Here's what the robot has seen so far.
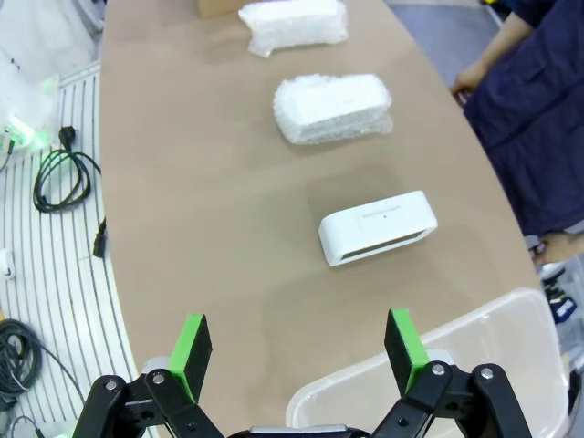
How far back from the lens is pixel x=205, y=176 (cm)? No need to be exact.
about 45 cm
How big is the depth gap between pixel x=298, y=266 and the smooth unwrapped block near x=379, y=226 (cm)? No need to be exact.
about 6 cm
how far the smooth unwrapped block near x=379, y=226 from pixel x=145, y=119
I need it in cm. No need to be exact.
about 39 cm
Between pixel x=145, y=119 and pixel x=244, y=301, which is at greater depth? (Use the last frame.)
pixel x=145, y=119
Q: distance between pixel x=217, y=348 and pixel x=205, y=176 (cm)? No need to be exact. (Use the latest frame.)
about 23 cm
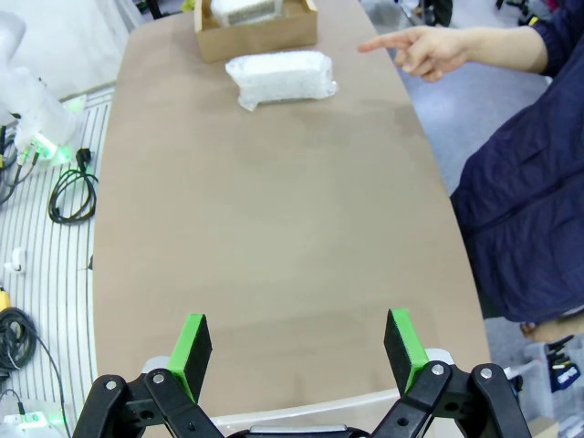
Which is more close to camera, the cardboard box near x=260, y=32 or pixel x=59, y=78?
the cardboard box near x=260, y=32
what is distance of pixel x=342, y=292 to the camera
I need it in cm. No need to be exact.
about 46 cm
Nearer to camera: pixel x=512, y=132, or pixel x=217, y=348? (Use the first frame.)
pixel x=217, y=348
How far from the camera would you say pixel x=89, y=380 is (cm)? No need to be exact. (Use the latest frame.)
about 54 cm
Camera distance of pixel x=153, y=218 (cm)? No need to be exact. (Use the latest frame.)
about 51 cm
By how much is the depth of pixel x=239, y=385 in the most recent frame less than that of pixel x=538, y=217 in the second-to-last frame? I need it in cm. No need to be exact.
11 cm
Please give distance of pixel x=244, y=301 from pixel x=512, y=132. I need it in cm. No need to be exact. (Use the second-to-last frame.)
about 55 cm
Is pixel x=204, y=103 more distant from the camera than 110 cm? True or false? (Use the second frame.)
false
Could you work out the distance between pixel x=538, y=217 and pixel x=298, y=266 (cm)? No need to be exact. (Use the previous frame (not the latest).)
about 50 cm
